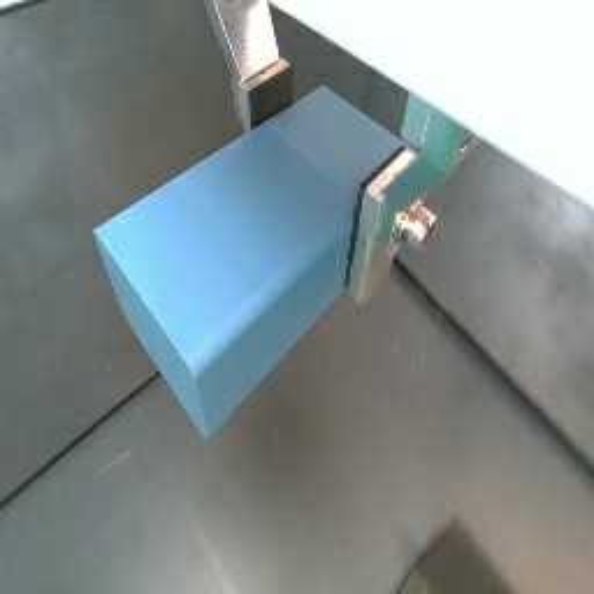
Input: Between the surface at <428, 349> and the surface at <374, 372>, what's the distance, in centimetres? Round it.
Output: They're about 5 cm apart.
Input: Report the point-to-point distance between the surface at <381, 312> and the surface at <342, 520>. Answer in centimetres. Round it.
Output: About 15 cm, straight-line.
Input: checking depth order, the surface at <495, 363> or the surface at <342, 520> nearer the camera?
Output: Looks like the surface at <342, 520>.
Input: Given the surface at <518, 523> and the surface at <428, 349>, return the one closer to the camera.
Output: the surface at <518, 523>
Input: distance camera the surface at <381, 312>
Answer in centimetres. Round it.
Output: Depth: 34 cm.
Input: what is distance between the surface at <537, 212> and the surface at <518, 523>
Answer in centimetres. Round it.
Output: Looks like 19 cm.
